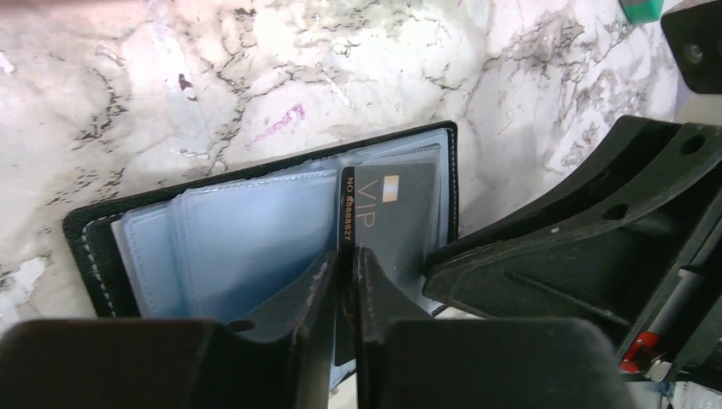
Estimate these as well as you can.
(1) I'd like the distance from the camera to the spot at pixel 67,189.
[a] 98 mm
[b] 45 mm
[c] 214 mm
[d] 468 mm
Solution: a
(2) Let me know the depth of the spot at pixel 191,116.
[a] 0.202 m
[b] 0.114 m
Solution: b
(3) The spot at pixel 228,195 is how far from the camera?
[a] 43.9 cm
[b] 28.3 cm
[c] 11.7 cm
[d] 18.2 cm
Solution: c
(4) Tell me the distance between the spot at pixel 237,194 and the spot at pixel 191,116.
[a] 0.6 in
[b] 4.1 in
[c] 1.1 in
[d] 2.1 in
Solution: c
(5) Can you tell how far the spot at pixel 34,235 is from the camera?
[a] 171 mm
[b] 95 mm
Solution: b
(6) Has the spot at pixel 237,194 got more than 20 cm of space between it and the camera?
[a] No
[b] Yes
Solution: a
